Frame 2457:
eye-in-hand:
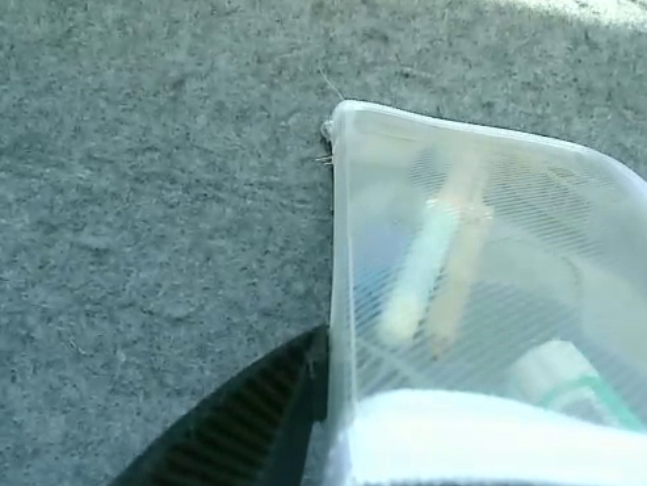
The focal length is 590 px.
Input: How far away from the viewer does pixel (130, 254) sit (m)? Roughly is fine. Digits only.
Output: 0.27
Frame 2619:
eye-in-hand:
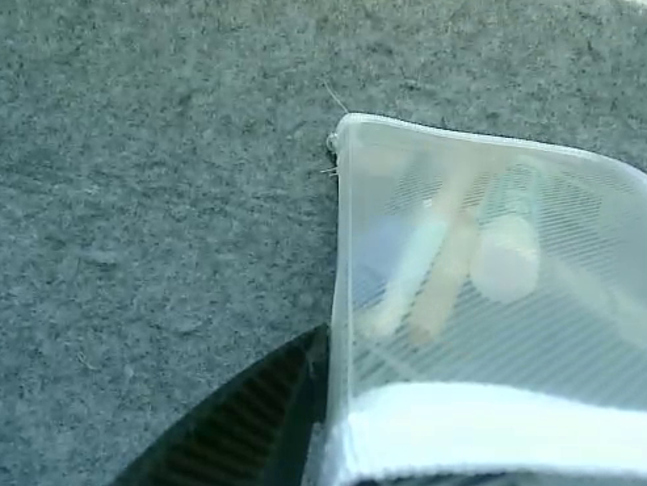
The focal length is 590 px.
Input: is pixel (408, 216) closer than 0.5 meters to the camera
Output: Yes
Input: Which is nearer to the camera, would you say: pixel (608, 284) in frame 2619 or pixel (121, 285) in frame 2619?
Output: pixel (608, 284) in frame 2619
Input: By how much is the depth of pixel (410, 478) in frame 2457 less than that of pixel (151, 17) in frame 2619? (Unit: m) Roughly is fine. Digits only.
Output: 0.19
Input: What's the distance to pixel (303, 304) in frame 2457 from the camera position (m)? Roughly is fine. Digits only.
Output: 0.27
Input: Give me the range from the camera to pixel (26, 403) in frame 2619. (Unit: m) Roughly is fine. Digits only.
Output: 0.27
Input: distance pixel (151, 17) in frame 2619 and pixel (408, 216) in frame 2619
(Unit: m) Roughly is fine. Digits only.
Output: 0.15
